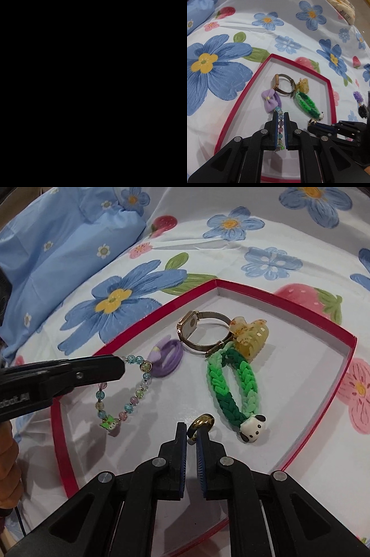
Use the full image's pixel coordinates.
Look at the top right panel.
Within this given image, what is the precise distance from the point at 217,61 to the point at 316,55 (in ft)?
1.27

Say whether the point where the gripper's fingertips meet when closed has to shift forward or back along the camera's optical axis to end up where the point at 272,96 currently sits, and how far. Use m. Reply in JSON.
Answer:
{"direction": "forward", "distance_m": 0.045}

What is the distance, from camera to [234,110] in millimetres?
125

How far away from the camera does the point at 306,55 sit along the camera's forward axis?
317 mm

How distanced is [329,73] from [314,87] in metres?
0.14

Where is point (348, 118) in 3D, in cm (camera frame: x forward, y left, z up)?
(22.6, -25.0, -9.7)

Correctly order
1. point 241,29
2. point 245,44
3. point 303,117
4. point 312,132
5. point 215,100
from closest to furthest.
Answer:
1. point 215,100
2. point 312,132
3. point 303,117
4. point 245,44
5. point 241,29

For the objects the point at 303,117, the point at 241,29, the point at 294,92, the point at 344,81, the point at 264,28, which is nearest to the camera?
the point at 303,117

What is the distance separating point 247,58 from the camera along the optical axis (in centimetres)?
21.0

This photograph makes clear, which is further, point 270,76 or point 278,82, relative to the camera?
point 270,76

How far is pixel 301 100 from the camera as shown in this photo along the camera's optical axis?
0.609 feet

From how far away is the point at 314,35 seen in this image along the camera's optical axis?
36.6cm

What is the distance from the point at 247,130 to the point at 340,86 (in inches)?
14.82

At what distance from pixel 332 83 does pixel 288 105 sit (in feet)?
0.74

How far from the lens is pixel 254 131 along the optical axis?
0.13 m

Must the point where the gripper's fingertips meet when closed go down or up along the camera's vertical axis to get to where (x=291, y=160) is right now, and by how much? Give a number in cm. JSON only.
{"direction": "down", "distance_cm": 8.7}

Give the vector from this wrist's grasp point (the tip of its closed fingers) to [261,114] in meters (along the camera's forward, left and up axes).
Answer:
(0.024, 0.035, -0.006)

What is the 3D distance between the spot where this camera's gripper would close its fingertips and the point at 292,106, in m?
0.06

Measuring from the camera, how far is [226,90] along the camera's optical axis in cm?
14.8

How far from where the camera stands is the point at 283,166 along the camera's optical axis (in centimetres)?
10.8

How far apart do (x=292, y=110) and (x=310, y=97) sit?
0.241 feet

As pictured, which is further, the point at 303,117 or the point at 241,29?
the point at 241,29

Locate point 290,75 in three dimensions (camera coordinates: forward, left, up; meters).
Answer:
(0.243, -0.035, 0.044)

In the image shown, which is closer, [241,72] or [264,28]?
[241,72]

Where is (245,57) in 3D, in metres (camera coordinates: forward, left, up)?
(0.209, 0.089, 0.091)

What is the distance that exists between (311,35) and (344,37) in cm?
26.4

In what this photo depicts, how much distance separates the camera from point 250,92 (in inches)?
6.63
